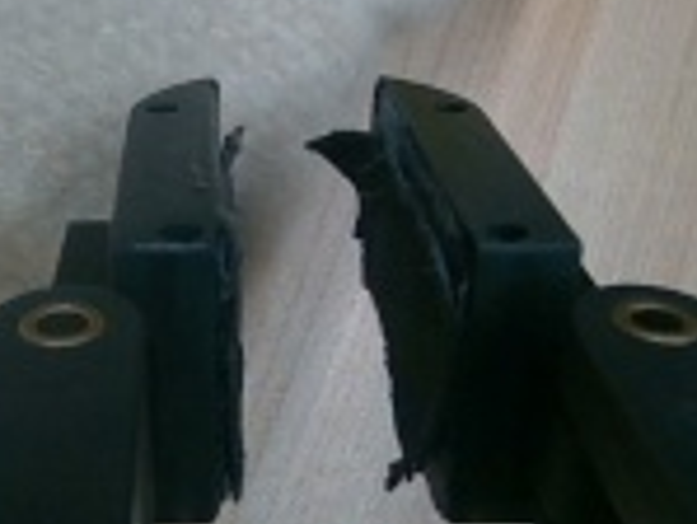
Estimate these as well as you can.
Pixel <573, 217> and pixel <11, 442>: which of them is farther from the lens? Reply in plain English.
Between pixel <573, 217> and pixel <11, 442>, the more distant from the lens is pixel <573, 217>.
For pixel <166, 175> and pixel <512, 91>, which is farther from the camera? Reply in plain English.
For pixel <166, 175> versus pixel <512, 91>, the deeper object is pixel <512, 91>.
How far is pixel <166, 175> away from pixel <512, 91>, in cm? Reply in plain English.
Pixel <512, 91> lies at a distance from pixel <166, 175> of about 9.4 cm.
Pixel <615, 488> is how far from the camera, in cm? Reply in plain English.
From the lens, pixel <615, 488> is about 7.1 cm away.
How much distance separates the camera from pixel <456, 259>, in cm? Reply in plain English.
The range from the camera to pixel <456, 259> is 8.4 cm.
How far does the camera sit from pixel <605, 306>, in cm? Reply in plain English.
Measured from the camera, pixel <605, 306> is 8.0 cm away.
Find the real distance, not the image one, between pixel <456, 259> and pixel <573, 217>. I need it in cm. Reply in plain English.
The distance from pixel <456, 259> to pixel <573, 217> is 8.7 cm.
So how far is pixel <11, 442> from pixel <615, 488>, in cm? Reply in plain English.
A string stretched from pixel <11, 442> to pixel <615, 488> would measure 4.0 cm.
